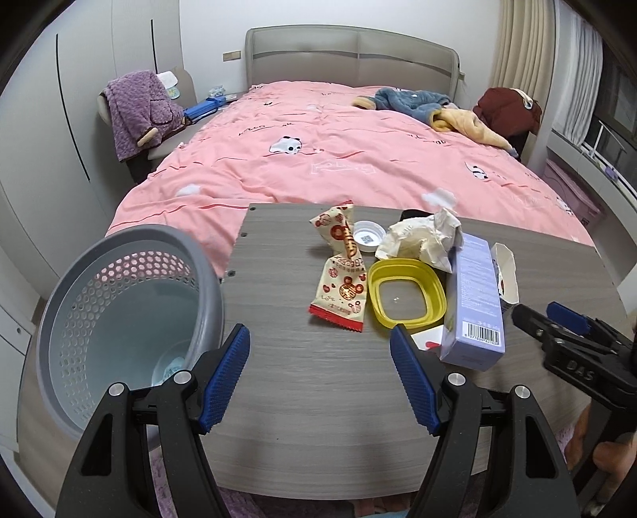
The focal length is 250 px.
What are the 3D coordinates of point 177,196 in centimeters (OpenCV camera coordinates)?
(-32.8, -17.5, 47.9)

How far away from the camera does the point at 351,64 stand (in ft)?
4.807

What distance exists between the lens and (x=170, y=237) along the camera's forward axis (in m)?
0.237

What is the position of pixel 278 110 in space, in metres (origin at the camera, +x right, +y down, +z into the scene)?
(-0.181, -0.707, 0.897)

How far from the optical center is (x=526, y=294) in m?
0.226

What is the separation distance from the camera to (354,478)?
12.6 cm

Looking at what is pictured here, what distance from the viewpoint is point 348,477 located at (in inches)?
4.97

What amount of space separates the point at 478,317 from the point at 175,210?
55.4 centimetres

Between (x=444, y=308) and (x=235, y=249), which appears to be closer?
(x=444, y=308)

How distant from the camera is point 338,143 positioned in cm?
61.0

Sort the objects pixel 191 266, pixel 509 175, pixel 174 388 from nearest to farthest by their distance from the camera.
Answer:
pixel 174 388
pixel 191 266
pixel 509 175

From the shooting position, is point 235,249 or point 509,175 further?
point 509,175

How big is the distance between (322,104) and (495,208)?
95.6 cm

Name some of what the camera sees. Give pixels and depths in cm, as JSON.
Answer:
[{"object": "grey bin", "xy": [131, 319], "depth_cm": 30.3}, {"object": "yellow lid", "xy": [406, 295], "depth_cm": 22.4}, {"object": "crumpled paper", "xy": [422, 239], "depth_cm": 22.3}, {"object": "white cap", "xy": [368, 236], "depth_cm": 27.2}]

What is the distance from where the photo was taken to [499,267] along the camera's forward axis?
0.205 meters

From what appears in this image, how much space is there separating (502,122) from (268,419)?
6.359 ft

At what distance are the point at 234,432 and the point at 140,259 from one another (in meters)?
0.259

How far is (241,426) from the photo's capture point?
14.9 cm
